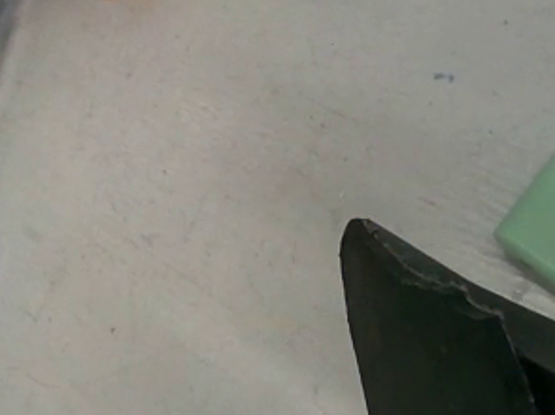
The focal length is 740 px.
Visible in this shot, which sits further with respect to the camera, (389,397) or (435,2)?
(435,2)

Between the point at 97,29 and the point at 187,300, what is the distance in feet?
0.455

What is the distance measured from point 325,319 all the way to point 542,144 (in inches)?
3.63

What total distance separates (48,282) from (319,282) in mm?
122

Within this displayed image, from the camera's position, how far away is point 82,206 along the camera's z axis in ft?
1.037

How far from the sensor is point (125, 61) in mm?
325

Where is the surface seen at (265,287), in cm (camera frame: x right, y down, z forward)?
(-0.5, 2.9, 27.6)

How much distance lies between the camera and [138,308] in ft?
0.965

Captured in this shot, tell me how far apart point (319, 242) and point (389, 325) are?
0.149m

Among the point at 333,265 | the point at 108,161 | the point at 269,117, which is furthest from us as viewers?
the point at 108,161

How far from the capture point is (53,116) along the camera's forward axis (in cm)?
33.4

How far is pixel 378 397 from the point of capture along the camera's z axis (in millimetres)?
131

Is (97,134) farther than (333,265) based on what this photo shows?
Yes

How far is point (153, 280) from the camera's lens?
29.4 cm

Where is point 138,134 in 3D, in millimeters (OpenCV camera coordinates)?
(-60, -31, 313)

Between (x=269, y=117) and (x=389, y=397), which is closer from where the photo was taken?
(x=389, y=397)

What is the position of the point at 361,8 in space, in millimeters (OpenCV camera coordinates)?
(32, -77, 287)

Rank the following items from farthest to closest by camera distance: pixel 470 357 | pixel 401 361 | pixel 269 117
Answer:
pixel 269 117, pixel 401 361, pixel 470 357

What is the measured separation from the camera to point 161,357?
0.937 ft

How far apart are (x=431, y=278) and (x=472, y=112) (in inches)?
6.31

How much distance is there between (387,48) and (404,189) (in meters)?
0.055

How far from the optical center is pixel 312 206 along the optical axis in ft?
0.909

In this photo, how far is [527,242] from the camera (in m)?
0.223
